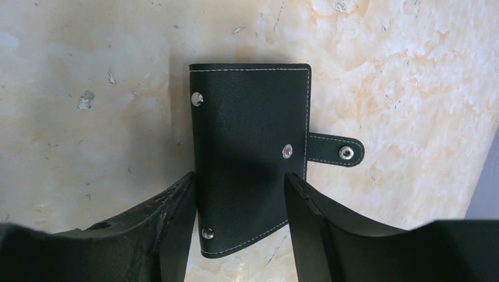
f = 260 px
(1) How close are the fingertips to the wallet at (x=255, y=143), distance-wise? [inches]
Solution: The fingertips are 1 inch from the wallet.
